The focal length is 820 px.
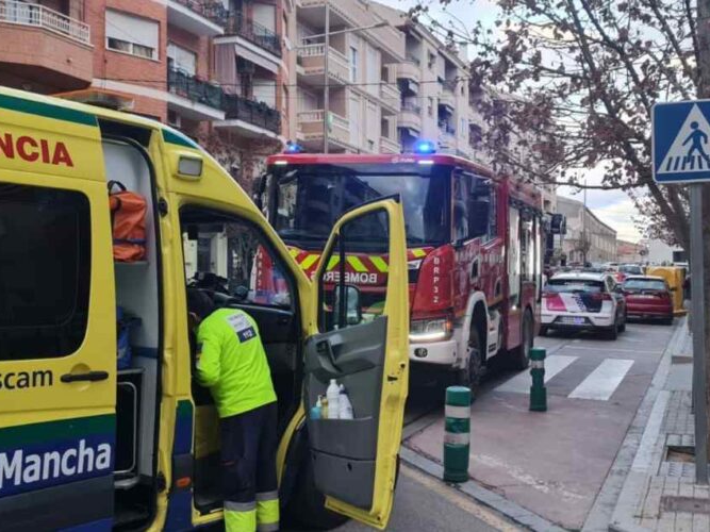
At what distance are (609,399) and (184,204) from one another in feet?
24.9

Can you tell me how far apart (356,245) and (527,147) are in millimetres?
2003

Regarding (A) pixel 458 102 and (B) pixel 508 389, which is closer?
(B) pixel 508 389

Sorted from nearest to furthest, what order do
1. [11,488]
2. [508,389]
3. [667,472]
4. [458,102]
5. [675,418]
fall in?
[11,488]
[667,472]
[675,418]
[508,389]
[458,102]

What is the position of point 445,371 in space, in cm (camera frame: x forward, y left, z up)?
(875, -96, -113)

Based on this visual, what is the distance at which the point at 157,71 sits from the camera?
1039 inches

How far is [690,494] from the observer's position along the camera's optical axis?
19.4 feet

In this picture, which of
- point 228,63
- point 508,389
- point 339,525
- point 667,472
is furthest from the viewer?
point 228,63

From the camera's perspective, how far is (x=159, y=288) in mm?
3964

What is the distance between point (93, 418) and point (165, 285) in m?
0.71

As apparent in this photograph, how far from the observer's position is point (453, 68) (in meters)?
58.5

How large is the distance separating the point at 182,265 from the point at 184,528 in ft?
4.38

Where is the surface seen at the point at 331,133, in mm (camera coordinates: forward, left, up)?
(36955, 1048, 5947)

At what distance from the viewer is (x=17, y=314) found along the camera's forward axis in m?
3.38

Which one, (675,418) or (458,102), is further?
(458,102)

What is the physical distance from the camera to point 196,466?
4.43 metres

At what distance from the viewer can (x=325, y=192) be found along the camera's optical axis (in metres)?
9.07

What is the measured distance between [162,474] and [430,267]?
192 inches

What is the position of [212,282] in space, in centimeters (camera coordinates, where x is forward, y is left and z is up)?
(520, 90, -10)

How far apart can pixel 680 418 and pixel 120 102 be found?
7.04 m

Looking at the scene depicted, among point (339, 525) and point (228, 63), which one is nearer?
point (339, 525)

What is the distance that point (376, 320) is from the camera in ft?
14.2

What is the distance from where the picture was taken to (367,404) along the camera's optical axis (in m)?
4.34
